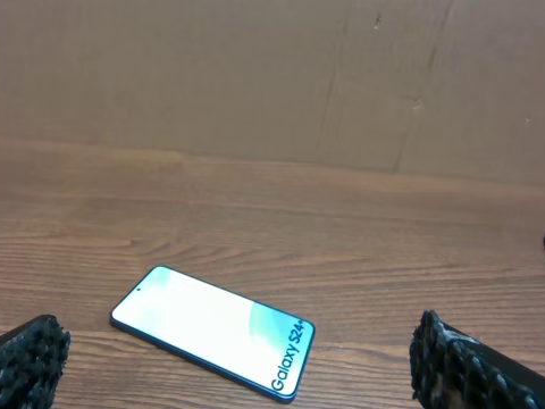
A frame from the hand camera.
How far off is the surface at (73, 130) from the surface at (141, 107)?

Looks like 121 mm.

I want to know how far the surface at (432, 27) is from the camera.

I'd say 559 mm.

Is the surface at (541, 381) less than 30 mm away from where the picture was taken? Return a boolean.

false

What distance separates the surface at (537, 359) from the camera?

About 335 mm from the camera.

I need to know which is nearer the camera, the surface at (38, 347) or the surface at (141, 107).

the surface at (38, 347)

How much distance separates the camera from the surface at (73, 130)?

The depth is 574 mm.

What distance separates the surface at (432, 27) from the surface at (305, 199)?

It's about 317 mm.

